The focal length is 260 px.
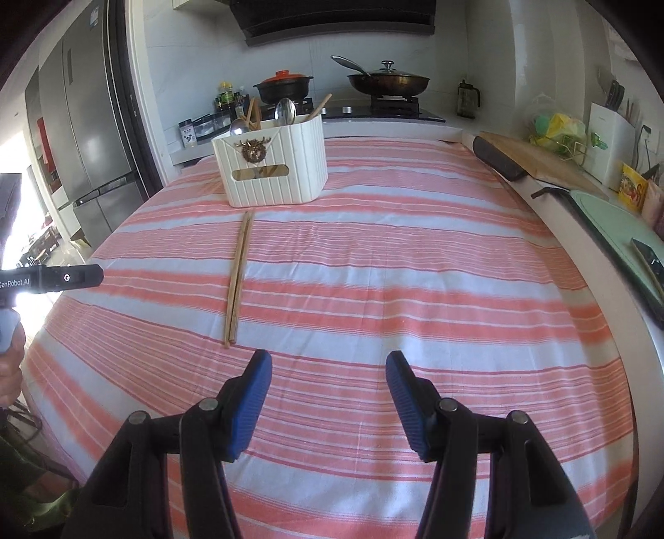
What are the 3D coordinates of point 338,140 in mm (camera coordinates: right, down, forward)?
(31, -421, 650)

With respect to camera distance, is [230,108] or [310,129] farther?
[230,108]

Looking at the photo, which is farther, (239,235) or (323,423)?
(239,235)

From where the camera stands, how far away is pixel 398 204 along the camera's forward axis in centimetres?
34.2

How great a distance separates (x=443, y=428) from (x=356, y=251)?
22.6cm

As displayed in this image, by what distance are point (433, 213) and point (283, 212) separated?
8.40 inches

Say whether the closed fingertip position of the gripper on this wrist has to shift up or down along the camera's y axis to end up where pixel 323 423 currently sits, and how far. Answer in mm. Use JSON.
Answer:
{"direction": "down", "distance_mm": 54}

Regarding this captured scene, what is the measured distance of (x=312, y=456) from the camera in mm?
135

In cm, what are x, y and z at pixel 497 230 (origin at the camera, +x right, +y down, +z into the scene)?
(23.0, -7.6, 28.4)

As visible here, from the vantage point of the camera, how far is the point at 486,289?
21.6 cm

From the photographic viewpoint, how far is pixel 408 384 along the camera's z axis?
0.292 ft

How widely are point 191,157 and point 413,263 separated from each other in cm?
90.4

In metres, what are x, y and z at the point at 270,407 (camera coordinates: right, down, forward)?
(-0.040, 0.085, 0.162)

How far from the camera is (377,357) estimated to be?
18.4cm

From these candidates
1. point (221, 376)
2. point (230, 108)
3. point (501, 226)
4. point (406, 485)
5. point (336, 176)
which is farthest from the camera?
point (230, 108)

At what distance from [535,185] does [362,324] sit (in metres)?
0.366

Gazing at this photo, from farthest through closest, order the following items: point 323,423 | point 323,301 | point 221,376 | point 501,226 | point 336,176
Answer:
point 336,176 → point 501,226 → point 323,301 → point 221,376 → point 323,423

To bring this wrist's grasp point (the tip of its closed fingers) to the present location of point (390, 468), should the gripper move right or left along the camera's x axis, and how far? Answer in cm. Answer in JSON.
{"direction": "right", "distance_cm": 3.7}

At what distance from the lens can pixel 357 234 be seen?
298 millimetres

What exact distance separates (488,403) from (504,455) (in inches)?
4.47

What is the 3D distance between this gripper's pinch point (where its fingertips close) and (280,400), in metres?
0.067

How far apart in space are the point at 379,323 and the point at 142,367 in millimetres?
225

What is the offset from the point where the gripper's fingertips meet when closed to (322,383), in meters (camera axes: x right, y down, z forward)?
(-0.005, 0.033, 0.044)

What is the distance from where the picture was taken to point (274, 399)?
0.166m

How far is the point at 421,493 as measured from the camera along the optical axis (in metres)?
0.107

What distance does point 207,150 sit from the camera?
2.406 feet

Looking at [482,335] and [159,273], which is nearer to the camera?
[482,335]
